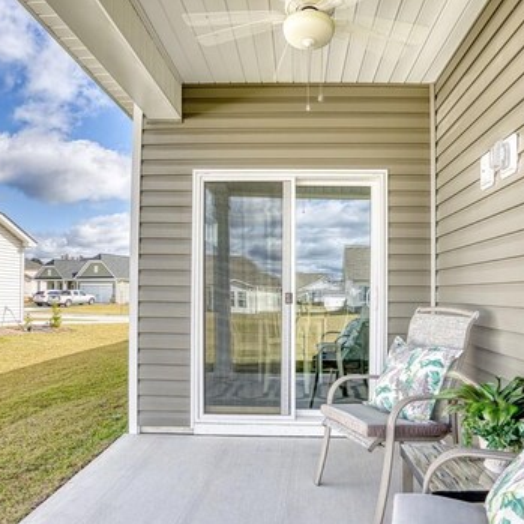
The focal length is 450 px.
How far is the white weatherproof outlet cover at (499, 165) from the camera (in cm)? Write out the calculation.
Endpoints: (517, 134), (481, 189)
Physical size ≈ 36.8 cm
Size in the image = √((517 − 481)² + (189 − 134)²) = 66 px
Depth = focal length × physical size / size in the image = 450 × 36.8 / 66 = 250.9 cm
